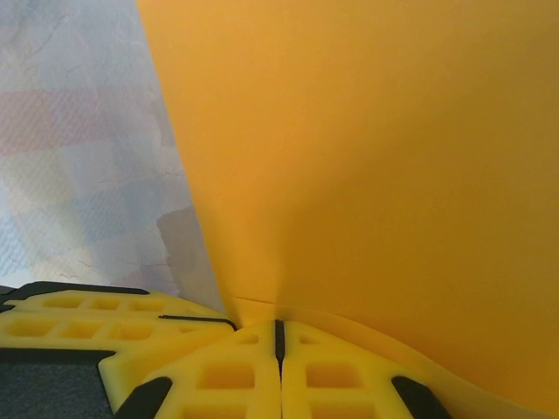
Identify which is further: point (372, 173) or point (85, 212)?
point (85, 212)

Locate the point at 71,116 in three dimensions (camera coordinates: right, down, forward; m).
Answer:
(-0.081, -0.037, 0.135)

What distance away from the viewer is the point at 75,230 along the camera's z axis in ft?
0.56

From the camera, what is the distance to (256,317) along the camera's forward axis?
100 millimetres

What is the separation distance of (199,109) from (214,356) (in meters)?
0.06

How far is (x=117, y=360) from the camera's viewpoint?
0.244 feet

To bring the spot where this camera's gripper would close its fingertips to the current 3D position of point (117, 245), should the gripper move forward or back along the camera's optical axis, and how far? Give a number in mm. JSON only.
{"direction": "forward", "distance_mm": 52}

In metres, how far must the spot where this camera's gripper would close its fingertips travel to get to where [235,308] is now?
0.02

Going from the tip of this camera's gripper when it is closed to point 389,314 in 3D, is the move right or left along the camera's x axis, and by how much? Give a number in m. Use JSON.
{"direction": "right", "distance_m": 0.022}

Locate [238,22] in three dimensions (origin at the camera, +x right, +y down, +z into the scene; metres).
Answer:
(-0.008, -0.041, 0.073)

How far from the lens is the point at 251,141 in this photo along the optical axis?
0.08 metres

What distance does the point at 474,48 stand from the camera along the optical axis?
0.163ft

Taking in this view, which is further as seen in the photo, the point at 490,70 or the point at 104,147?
the point at 104,147

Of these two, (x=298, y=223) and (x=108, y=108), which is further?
(x=108, y=108)

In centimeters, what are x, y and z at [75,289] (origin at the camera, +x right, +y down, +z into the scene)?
(-6.7, 2.6, 11.3)

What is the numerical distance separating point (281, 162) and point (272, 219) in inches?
0.57

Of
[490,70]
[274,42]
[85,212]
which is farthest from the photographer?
[85,212]

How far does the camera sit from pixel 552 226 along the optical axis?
50 mm

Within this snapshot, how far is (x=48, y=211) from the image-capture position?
0.19 metres

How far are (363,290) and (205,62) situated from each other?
2.53 inches

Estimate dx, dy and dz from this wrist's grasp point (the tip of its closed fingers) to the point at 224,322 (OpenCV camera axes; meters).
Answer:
(-0.017, -0.001, 0.010)

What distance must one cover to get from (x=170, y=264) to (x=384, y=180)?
0.281 feet

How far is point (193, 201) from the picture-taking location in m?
0.10

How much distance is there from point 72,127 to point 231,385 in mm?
120

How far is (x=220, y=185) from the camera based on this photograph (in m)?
0.09

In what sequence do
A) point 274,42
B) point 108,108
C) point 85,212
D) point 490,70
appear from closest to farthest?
point 490,70
point 274,42
point 108,108
point 85,212

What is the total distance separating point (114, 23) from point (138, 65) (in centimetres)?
1.5
